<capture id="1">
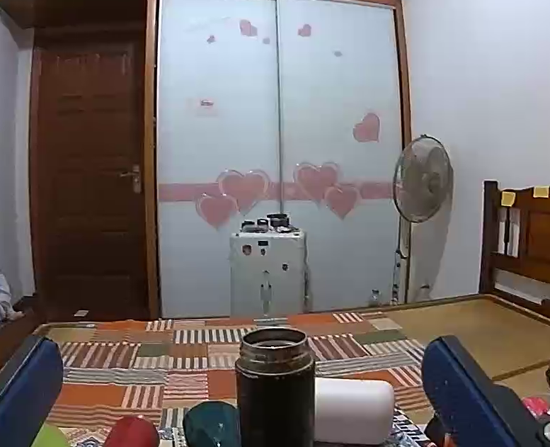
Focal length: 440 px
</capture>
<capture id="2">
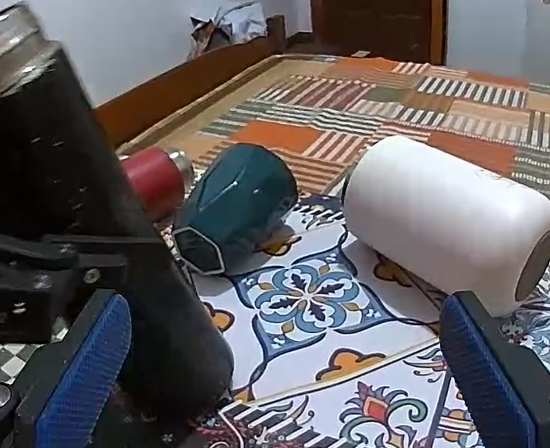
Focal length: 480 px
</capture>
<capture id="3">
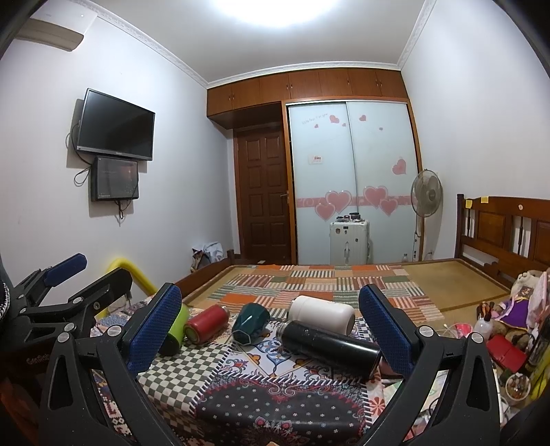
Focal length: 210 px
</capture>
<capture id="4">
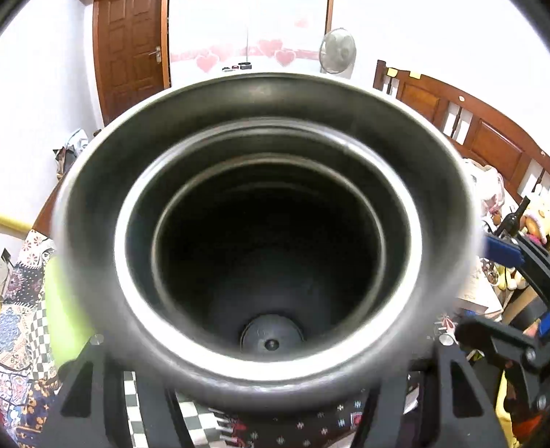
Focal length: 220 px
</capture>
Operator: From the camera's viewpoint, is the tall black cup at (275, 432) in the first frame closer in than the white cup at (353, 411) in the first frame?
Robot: Yes
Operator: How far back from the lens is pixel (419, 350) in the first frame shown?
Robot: Roughly 4.1 feet from the viewpoint.
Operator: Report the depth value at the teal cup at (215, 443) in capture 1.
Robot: Roughly 1.4 feet.
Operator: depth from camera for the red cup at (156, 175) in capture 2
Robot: The camera is 1.3 feet from the red cup at (156, 175) in capture 2.
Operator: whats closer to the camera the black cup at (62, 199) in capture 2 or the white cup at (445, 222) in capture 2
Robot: Pretty sure it's the black cup.
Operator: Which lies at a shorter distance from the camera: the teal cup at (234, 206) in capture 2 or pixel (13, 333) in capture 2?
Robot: Looks like pixel (13, 333) in capture 2.
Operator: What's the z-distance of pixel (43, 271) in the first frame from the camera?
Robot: Close to 9.1 feet.
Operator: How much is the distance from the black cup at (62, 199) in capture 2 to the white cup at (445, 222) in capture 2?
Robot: Best guess: 0.7 feet.
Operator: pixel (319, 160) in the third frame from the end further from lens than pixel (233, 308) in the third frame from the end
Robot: Yes
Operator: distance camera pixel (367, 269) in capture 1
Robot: 8.5 feet from the camera.
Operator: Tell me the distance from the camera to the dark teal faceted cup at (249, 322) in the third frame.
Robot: Somewhere near 1.4 feet.
